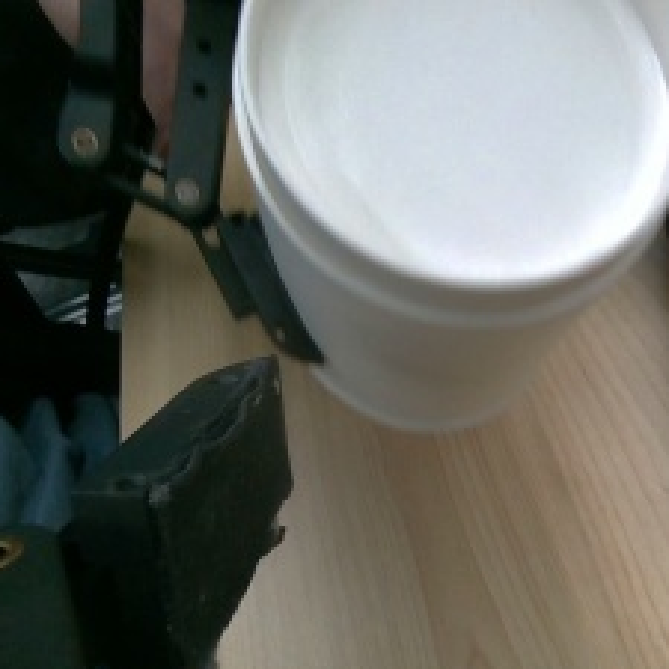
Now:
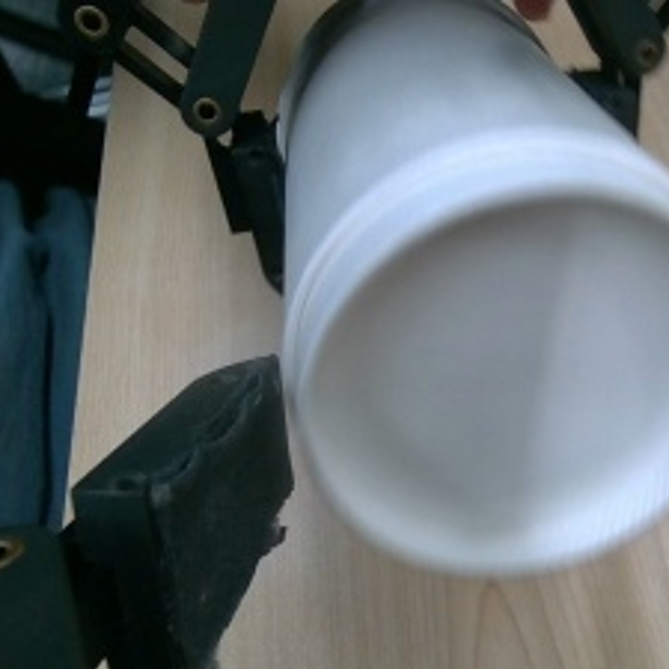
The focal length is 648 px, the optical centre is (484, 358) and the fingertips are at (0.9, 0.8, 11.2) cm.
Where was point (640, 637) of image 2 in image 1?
out of view
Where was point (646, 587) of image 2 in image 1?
[599, 629]
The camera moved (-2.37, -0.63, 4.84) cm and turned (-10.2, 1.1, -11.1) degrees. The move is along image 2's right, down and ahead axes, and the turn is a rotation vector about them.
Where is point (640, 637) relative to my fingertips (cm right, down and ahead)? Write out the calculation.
Same point in image 1: out of view, so can't triangulate
Depth by eye ≈ 16.5 cm
Right of the camera = (x - centre x) * depth / focal length = (640 - 484) * 16.5 / 648 = 4.0 cm
Down from the camera = (y - centre y) * depth / focal length = (637 - 358) * 16.5 / 648 = 7.1 cm
Offset = (right, down, depth) - fingertips = (4.0, 7.1, 16.5) - (0.9, 0.8, 11.2) = (3.1, 6.3, 5.3) cm
Between the fingers? no
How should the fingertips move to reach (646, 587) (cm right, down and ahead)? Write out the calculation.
Same point in image 1: (599, 629)
Lens distortion: small
Without the rotation = (599, 629) rotated by (10.2, -1.1, 11.1) degrees = (540, 516)
Shift in x = 540 - 646 = -106 px
Pixels from centre = 540 - 484 = 56 px
Depth = (focal length * move right - pixels from centre * move ahead) / shift = (648 * (-2.37) - 56 * 4.84) / (-106) = (-1535.76 - 271.04) / (-106) = -1806.8 / (-106) = 17.0 cm
Right of the camera = (x - centre x) * depth / focal length = (646 - 484) * 17.0 / 648 = 4.2 cm
Down from the camera = (y - centre y) * depth / focal length = (587 - 358) * 17.0 / 648 = 6.0 cm
Offset = (right, down, depth) - fingertips = (4.2, 6.0, 17.0) - (0.9, 0.8, 11.2) = (3.3, 5.2, 5.8) cm
Between the fingers? no
